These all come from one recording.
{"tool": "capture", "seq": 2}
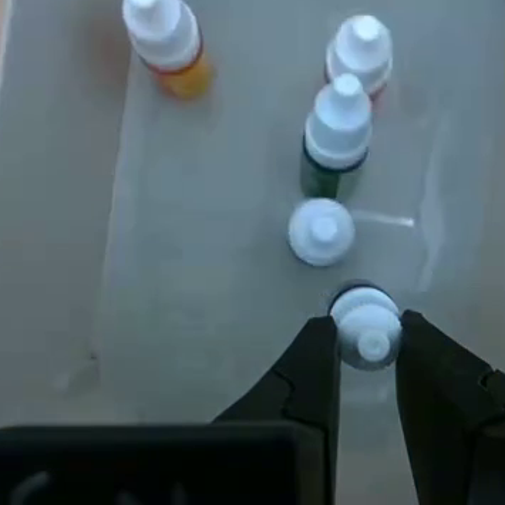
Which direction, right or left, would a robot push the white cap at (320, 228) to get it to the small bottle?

Left

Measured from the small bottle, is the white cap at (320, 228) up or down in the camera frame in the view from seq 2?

Down

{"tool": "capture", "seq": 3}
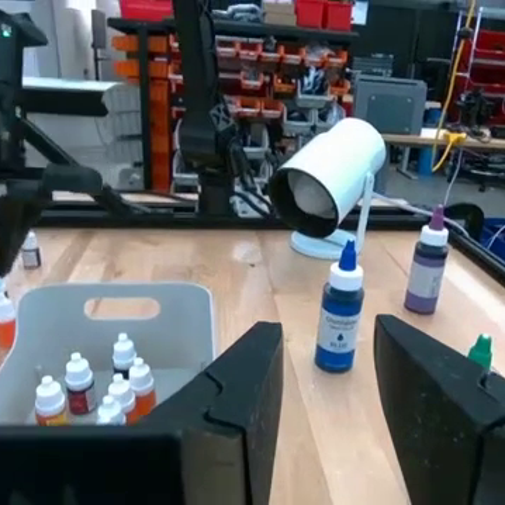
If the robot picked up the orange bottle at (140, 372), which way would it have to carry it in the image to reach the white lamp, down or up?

Up

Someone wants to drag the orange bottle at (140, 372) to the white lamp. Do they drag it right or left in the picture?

Right

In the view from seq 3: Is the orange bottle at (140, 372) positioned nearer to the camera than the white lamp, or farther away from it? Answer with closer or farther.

Closer

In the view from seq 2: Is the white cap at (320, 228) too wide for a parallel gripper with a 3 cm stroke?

Nope

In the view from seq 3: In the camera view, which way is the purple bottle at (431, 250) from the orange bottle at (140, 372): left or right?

Right

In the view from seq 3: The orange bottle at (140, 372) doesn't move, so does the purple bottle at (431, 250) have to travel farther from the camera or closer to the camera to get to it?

Closer

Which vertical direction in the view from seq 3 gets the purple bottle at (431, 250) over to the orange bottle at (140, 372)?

Down

